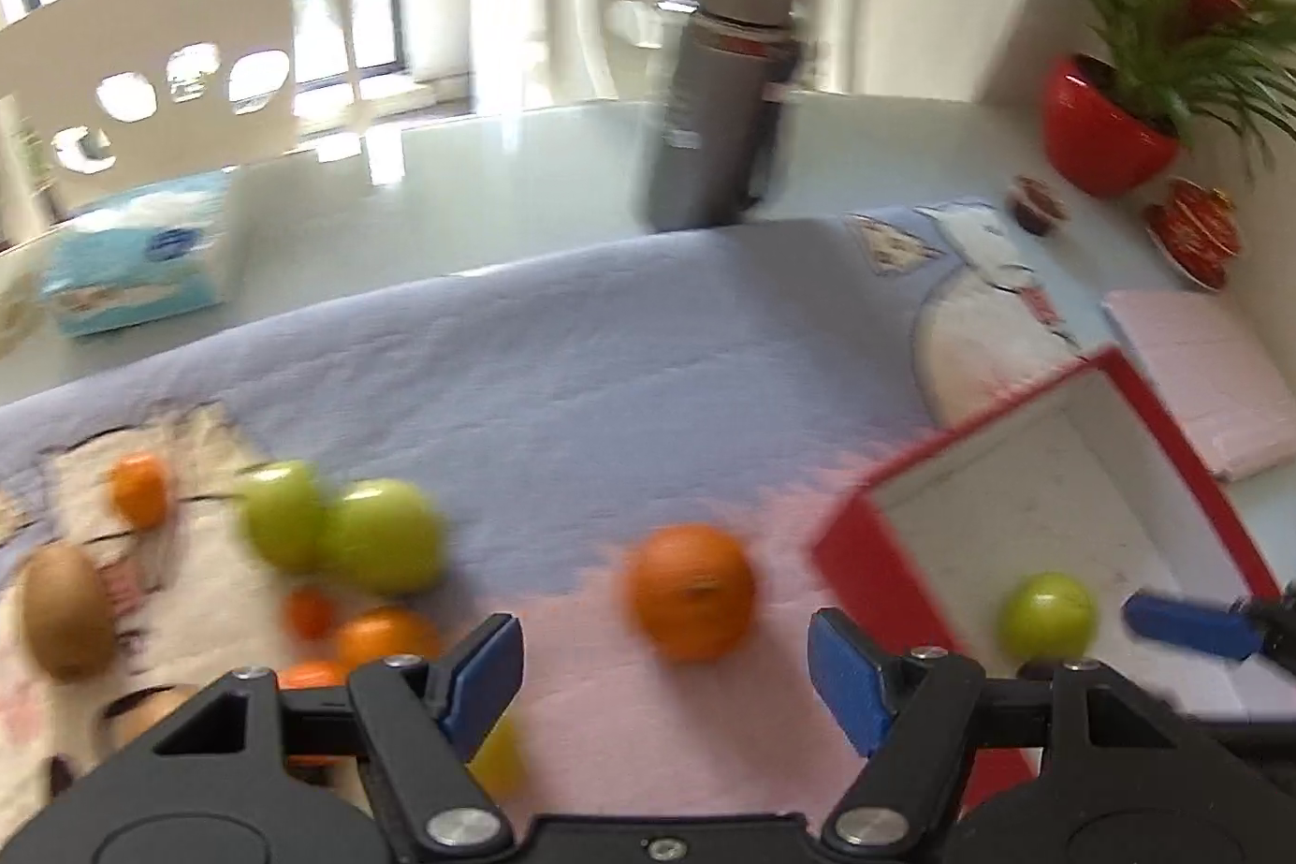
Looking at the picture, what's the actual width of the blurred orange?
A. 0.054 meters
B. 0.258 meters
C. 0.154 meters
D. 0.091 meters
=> A
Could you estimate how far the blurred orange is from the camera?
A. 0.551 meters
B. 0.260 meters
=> B
